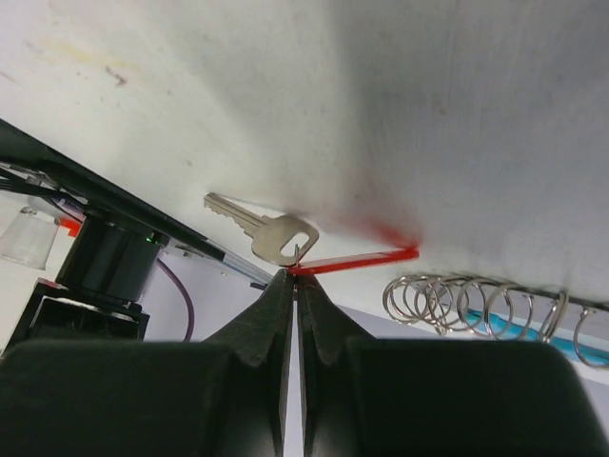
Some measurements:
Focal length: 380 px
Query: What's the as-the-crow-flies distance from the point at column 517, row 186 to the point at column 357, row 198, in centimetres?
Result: 4.6 centimetres
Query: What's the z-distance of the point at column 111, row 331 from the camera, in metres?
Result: 0.267 metres
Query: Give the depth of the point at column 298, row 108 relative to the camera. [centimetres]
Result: 7.6 centimetres
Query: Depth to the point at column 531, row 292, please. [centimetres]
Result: 14.3 centimetres
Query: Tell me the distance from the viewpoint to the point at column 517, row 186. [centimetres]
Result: 7.6 centimetres
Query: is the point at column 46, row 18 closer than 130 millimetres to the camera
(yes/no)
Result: Yes
